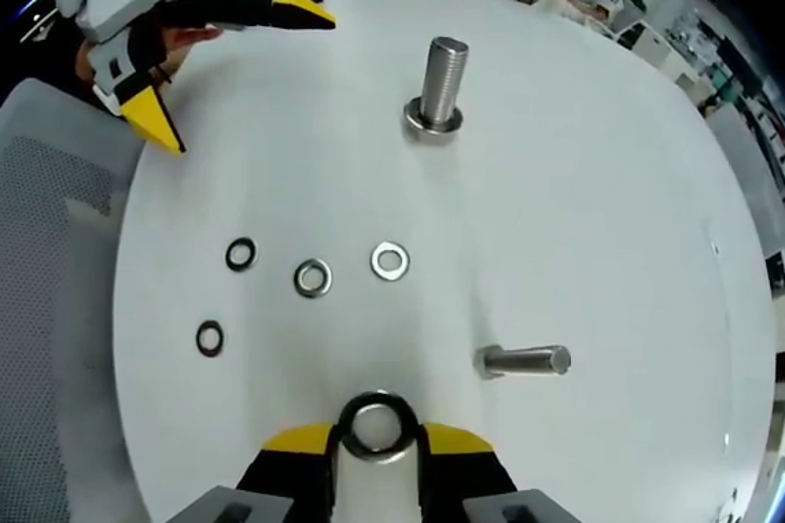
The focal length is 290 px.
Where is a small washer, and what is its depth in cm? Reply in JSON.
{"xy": [387, 247], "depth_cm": 14.3}
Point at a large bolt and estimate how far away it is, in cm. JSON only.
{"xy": [432, 113], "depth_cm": 13.6}
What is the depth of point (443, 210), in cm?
14.7
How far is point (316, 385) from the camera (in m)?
0.131
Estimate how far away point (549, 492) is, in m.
0.113
